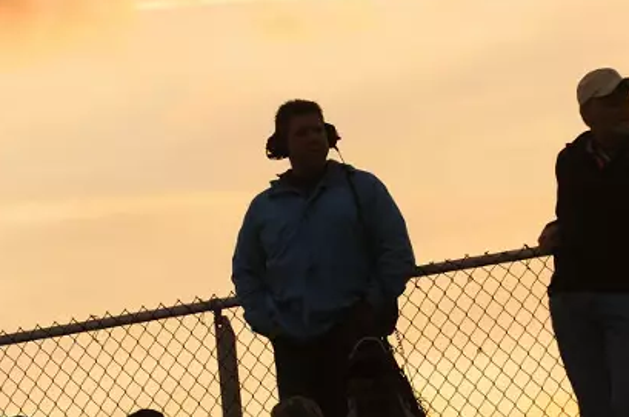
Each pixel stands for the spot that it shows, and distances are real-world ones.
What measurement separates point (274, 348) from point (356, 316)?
1.82 ft

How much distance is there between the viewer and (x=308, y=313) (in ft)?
64.2

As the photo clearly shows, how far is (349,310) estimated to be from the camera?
19.6 metres

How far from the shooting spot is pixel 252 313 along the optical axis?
19924mm

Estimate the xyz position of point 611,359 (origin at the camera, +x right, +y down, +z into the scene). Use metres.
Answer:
(1.17, 0.59, 19.22)

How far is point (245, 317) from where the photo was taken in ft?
66.3

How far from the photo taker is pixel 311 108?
1996 cm

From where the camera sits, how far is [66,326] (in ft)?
72.3

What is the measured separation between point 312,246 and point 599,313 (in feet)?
3.95

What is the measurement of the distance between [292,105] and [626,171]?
1464 mm

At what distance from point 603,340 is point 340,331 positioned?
105 cm

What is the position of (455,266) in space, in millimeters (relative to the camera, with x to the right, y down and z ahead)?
(604, 249, 20883)

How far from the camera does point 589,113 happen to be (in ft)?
64.1

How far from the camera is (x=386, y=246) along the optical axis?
19685 millimetres

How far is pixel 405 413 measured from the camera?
19.3 m

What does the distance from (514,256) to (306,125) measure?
50.9 inches

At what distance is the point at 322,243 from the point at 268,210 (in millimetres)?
581

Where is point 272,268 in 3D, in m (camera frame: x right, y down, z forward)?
(-0.17, 0.24, 19.92)
